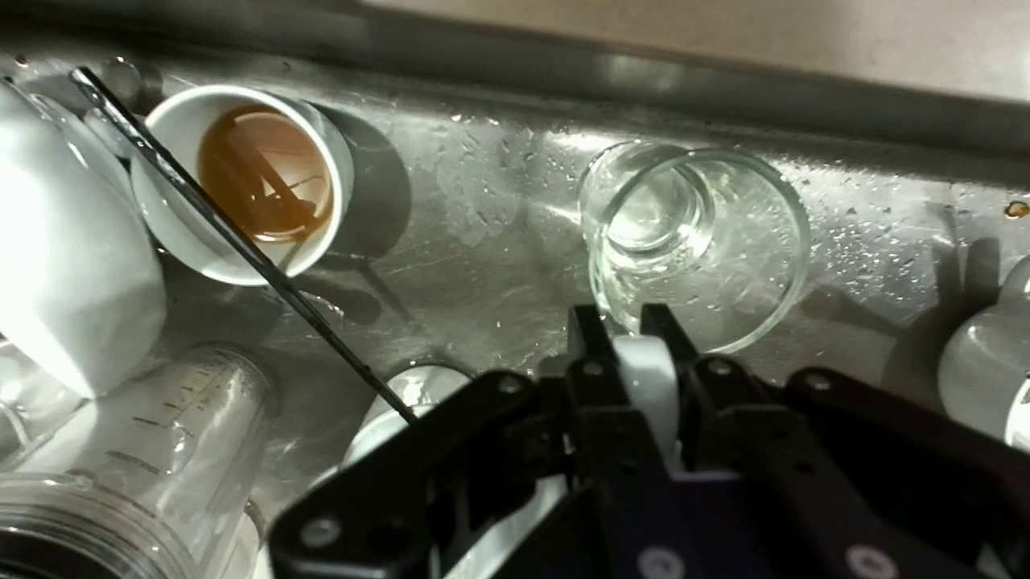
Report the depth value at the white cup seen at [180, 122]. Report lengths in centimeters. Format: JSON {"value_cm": 26.6}
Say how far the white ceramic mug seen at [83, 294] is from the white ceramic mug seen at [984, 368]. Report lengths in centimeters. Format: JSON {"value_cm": 44.0}
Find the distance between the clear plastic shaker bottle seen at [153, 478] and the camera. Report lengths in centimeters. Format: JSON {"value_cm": 21.4}
